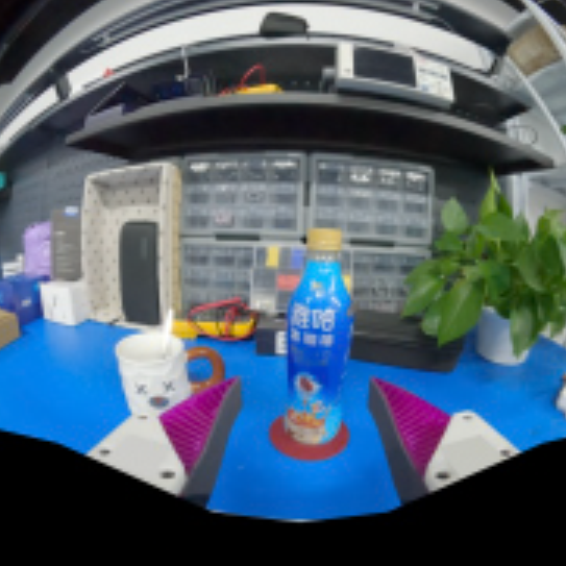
| the potted plant at <514, 276> depth from viewpoint | 0.322 metres |
| depth at the small red coaster at <314, 451> | 0.243 metres |
| Distance (the potted plant at <514, 276>, the spot at <283, 229>) | 0.458 metres |
| the spot at <451, 480> z-depth | 0.051 metres |
